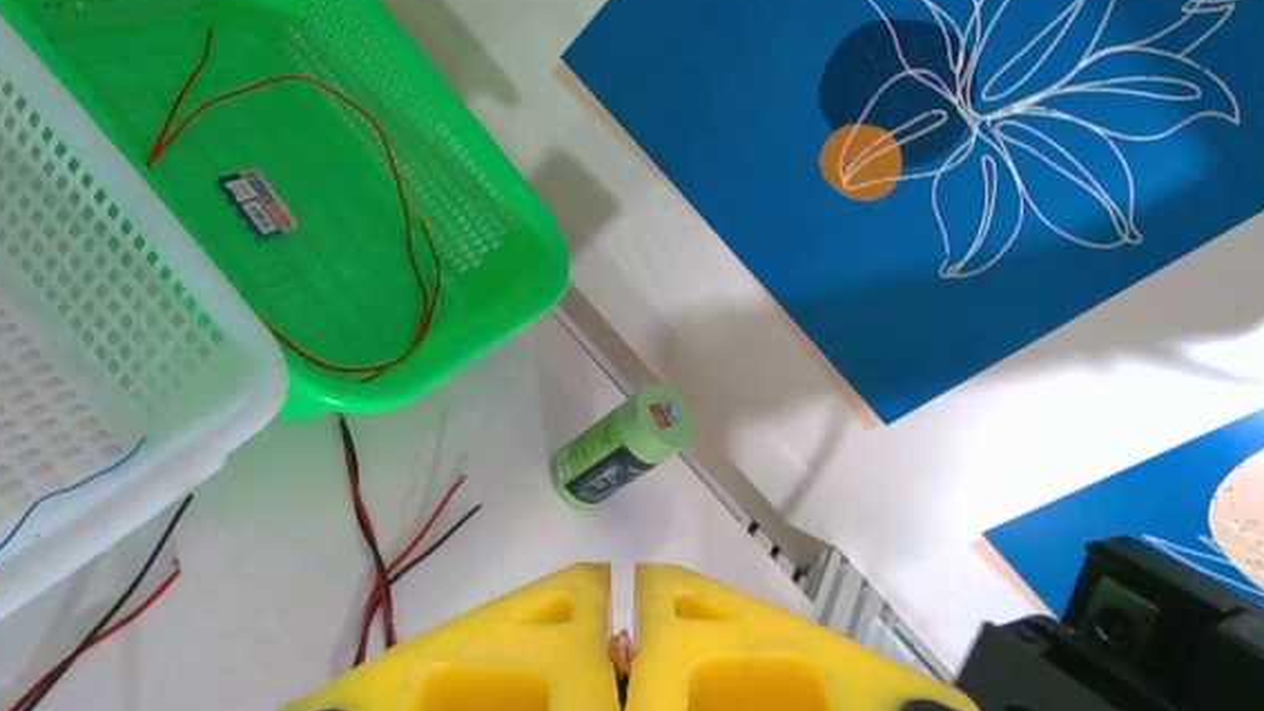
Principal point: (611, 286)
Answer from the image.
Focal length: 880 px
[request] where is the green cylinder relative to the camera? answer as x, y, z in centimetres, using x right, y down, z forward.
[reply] (0.4, 10.8, 59.9)
